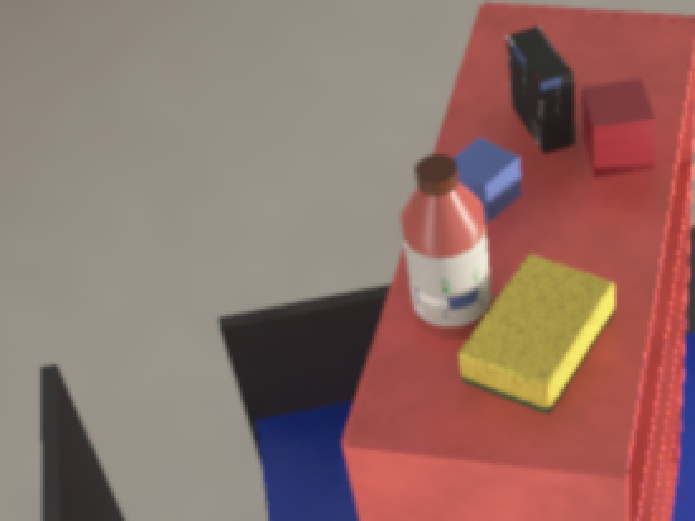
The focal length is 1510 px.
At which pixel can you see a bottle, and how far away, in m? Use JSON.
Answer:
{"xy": [446, 251], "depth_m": 1.077}

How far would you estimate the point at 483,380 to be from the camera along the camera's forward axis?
1.096 meters

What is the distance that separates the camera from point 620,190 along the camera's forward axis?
1233 mm

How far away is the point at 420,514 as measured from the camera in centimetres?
112.8

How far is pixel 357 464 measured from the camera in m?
1.100

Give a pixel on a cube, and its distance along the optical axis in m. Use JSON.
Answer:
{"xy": [489, 175], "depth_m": 1.204}

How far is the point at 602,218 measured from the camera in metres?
1.213
